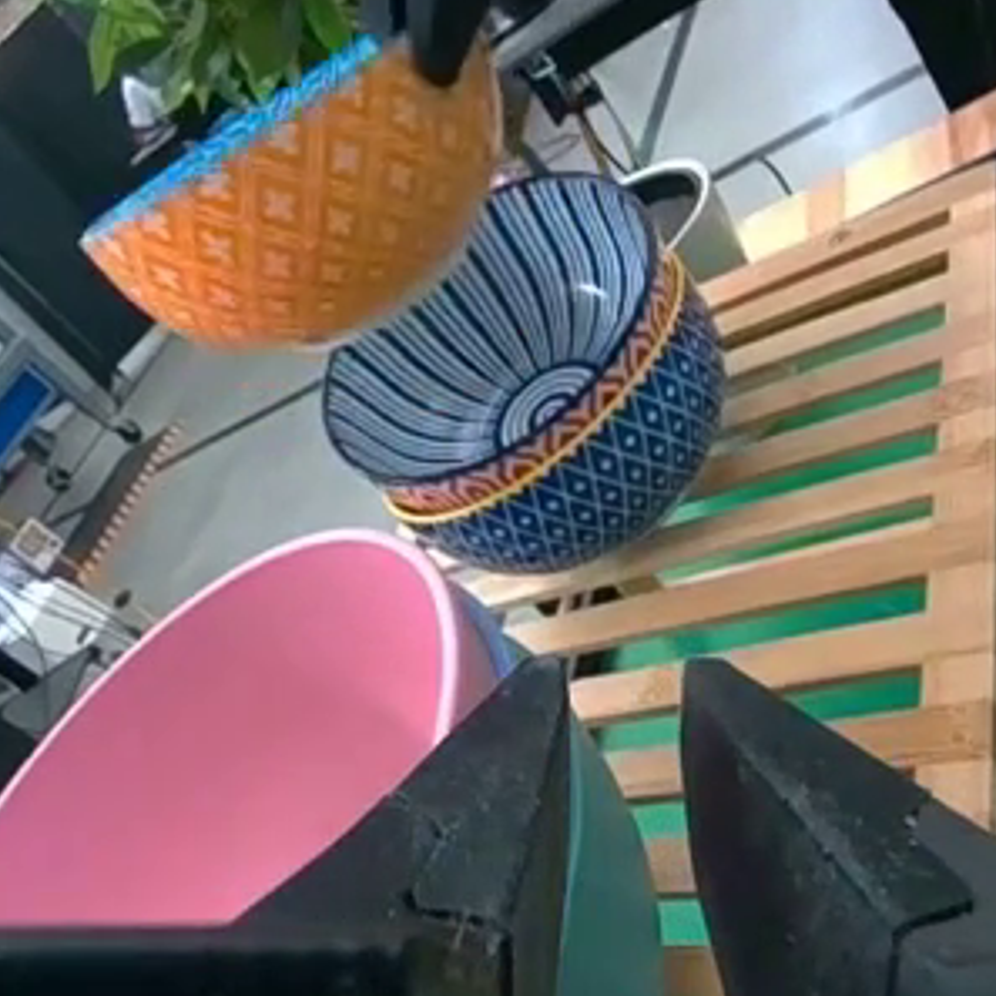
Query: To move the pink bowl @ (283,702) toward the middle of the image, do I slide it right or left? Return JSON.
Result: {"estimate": "right"}
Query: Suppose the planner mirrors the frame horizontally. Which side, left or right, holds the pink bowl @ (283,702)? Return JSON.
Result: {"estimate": "right"}
